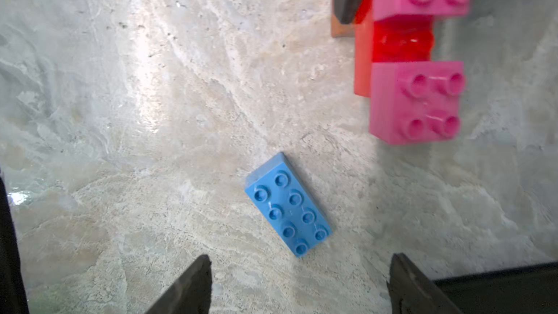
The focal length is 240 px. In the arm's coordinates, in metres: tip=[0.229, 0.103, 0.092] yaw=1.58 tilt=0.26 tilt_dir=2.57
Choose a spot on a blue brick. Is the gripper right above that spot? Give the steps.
Blue brick: at (288, 205)
Where the gripper would land: (283, 185)
Error right in the picture: about 0.003 m
Error up in the picture: about -0.014 m
Picture right, in the arm's axes = (cos(yaw), sin(yaw)) = (cos(1.58), sin(1.58)) = (-0.009, 1.000)
Picture up, in the arm's axes = (-sin(yaw), cos(yaw)) = (-1.000, -0.009)
Move = error right * picture right + error up * picture up = 0.003 * (-0.009, 1.000) + (-0.014) * (-1.000, -0.009) = (0.014, 0.003) m
New position = tip + move = (0.229, 0.103) + (0.014, 0.003) = (0.243, 0.106) m
Distance to move = sqrt(0.014^2 + 0.003^2) = 0.014 m
Lined up (within 0.02 m)? 0.014 < 0.02, so yes
